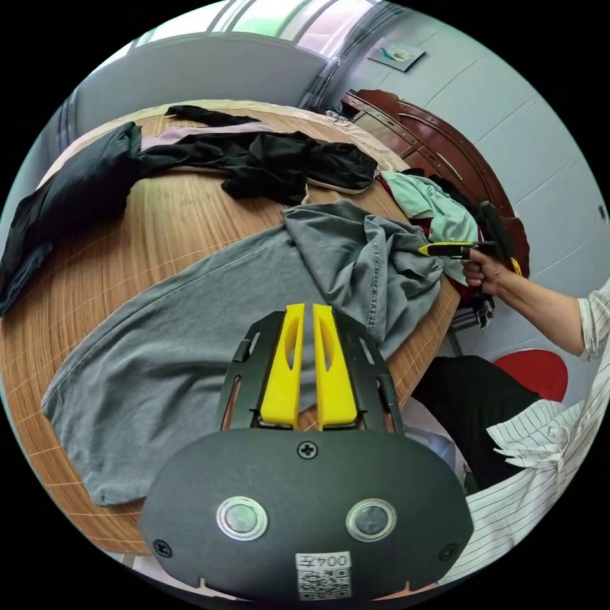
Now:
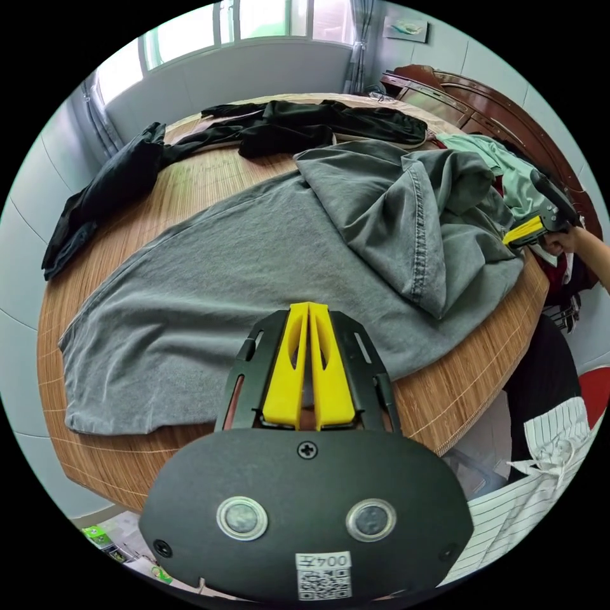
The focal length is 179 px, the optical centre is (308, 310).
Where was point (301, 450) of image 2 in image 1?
on the gripper
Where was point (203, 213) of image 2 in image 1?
[206, 262]
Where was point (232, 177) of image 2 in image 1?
[223, 220]
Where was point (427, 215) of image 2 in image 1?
[380, 284]
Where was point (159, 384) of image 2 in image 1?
[209, 426]
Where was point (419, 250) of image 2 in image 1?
[372, 310]
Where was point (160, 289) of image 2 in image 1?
[181, 343]
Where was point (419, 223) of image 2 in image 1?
[374, 290]
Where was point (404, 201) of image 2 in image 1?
[365, 273]
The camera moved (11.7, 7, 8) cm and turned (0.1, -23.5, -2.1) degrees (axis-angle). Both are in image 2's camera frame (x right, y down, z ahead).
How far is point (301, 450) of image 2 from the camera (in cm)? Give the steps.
In image 1: it moves with the camera, so can't triangulate
Estimated depth ~ 4.8 cm
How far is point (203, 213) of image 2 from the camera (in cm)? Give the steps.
In image 1: (206, 262)
Lens distortion: too large to triangulate
Estimated depth ~ 23.1 cm
